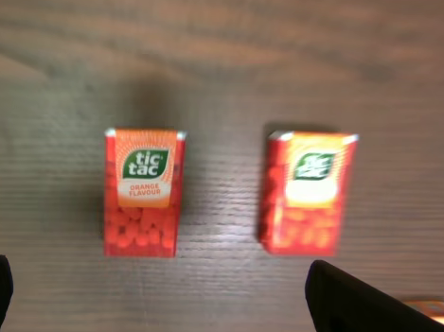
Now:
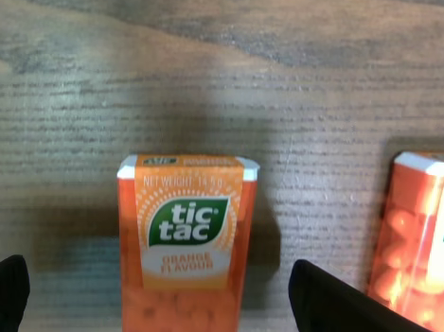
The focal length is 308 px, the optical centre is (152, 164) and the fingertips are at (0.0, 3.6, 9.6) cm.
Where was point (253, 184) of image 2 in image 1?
[182, 142]
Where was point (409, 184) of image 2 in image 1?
[276, 149]
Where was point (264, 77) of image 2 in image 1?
[192, 86]
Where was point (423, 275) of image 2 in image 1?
[286, 203]
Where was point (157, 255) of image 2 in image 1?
[127, 184]
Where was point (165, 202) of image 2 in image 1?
[132, 151]
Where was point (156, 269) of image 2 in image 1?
[126, 193]
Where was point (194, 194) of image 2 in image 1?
[149, 146]
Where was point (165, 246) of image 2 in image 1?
[132, 178]
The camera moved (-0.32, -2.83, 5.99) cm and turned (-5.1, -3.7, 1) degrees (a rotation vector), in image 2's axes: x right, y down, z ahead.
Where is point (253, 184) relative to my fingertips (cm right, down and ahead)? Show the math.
Same point in image 1: (182, 142)
Lens distortion: small
Without the rotation = (182, 142) rotated by (5.1, 3.7, -1) degrees = (202, 113)
Disparity in y = 113 - 184 = -71 px
Pixels from centre = 113 - 164 = -51 px
Depth = (focal length * move down - pixels from centre * move ahead) / disparity = (308 * (-2.83) - (-51) * 5.99) / (-71) = (-871.64 - (-305.49)) / (-71) = -566.15 / (-71) = 8.0 cm
Right of the camera = (x - centre x) * depth / focal length = (253 - 152) * 8.0 / 308 = 2.6 cm
Down from the camera = (y - centre y) * depth / focal length = (184 - 164) * 8.0 / 308 = 0.5 cm
Offset = (right, down, depth) - fingertips = (2.6, 0.5, 8.0) - (0.0, 3.6, 9.6) = (2.6, -3.1, -1.6) cm
Between the fingers? no
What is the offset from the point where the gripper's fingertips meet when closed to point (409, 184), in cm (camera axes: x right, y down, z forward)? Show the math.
Same point in image 1: (276, 149)
Lens distortion: small
Without the rotation = (276, 149) rotated by (5.1, 3.7, -1) degrees = (300, 118)
Disparity in x = 300 - 409 = -109 px
Pixels from centre = 300 - 152 = 148 px
Depth = (focal length * move right - pixels from centre * move ahead) / disparity = (308 * (-0.32) - 148 * 5.99) / (-109) = (-98.56 - 886.52) / (-109) = -985.08 / (-109) = 9.0 cm
Right of the camera = (x - centre x) * depth / focal length = (409 - 152) * 9.0 / 308 = 7.5 cm
Down from the camera = (y - centre y) * depth / focal length = (184 - 164) * 9.0 / 308 = 0.6 cm
Offset = (right, down, depth) - fingertips = (7.5, 0.6, 9.0) - (0.0, 3.6, 9.6) = (7.5, -3.0, -0.6) cm
Between the fingers? no
